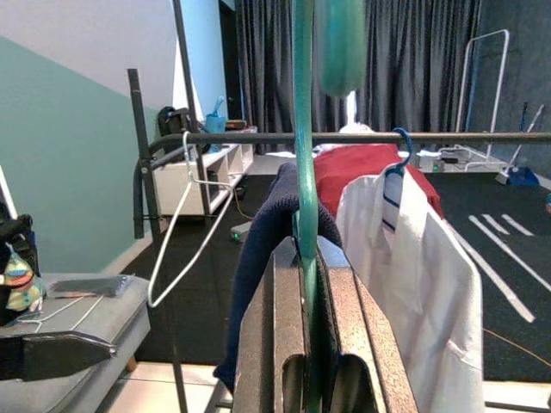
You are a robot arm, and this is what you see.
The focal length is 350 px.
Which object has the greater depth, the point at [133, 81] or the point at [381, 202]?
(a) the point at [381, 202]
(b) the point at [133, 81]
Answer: b
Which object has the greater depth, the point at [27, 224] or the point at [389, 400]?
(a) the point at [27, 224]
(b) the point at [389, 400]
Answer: a
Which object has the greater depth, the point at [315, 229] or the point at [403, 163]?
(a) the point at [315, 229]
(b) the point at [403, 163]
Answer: b
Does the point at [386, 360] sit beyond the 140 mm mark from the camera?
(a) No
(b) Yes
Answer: a
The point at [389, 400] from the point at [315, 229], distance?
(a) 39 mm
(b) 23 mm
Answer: a
